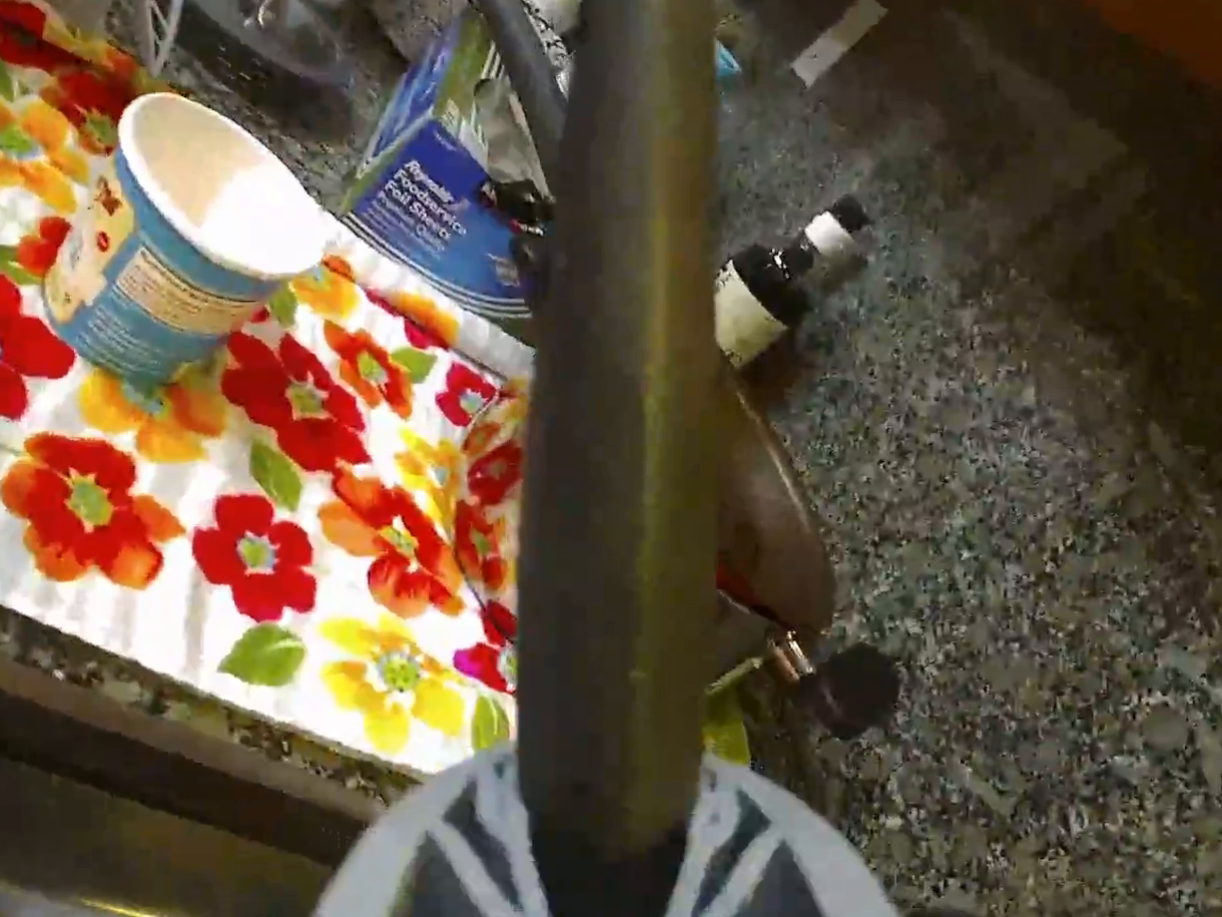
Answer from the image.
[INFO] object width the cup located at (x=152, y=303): 7.5 cm
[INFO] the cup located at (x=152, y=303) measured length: 11.5 cm
